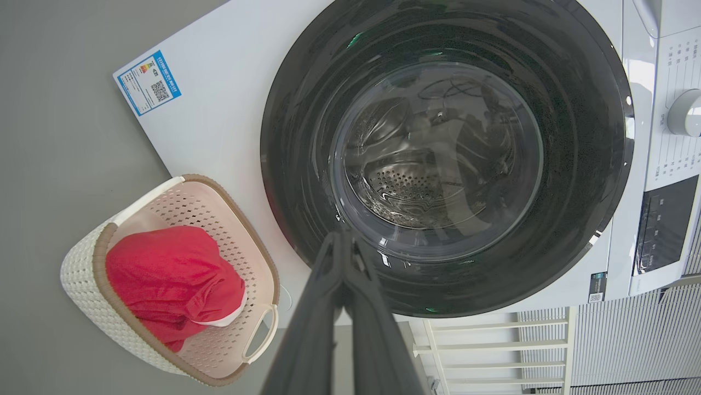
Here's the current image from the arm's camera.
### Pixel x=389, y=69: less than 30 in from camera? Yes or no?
Yes

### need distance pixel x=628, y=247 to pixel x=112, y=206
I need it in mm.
723 mm

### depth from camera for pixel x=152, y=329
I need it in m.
0.34 m

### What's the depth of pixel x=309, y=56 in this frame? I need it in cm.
31 cm

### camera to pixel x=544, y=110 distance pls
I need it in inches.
12 in

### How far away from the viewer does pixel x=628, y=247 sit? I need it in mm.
351 mm

